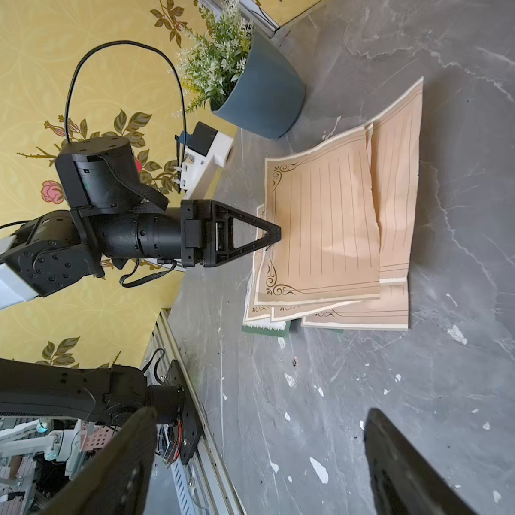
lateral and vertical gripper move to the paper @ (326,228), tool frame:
Right by 8 cm, down by 3 cm
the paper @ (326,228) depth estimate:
33 cm
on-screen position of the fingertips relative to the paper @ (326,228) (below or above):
Below
